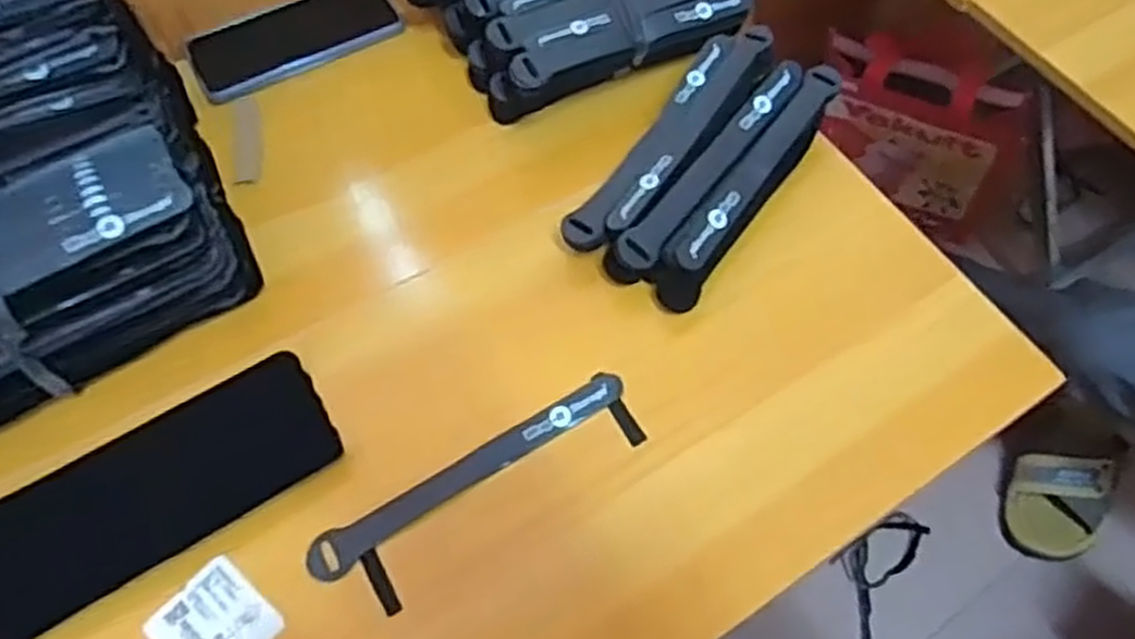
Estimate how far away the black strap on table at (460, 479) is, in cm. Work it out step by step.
Opposite edges: (321, 582), (628, 406)
Actual size ≈ 20.6 cm
Apparent size = √((628 − 321)² + (582 − 406)²) = 354 px
Focal length ≈ 850 px
Distance from the camera = focal length × actual size / apparent size = 850 × 20.6 / 354 = 49.5 cm
